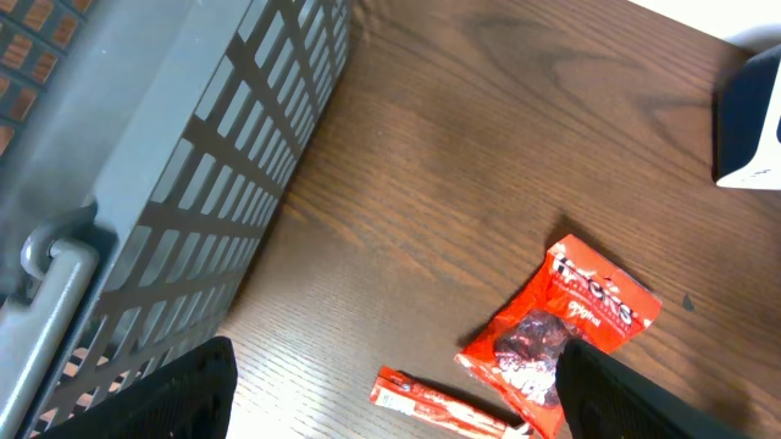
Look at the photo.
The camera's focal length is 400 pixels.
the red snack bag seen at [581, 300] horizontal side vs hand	right
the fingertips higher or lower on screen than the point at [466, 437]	higher
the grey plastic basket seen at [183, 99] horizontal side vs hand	left
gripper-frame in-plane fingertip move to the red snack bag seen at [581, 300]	right: 16.6 centimetres, then down: 14.5 centimetres
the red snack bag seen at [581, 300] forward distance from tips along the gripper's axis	21.1 centimetres
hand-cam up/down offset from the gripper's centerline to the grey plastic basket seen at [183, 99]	up: 5.2 centimetres
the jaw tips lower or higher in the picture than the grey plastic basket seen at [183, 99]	lower
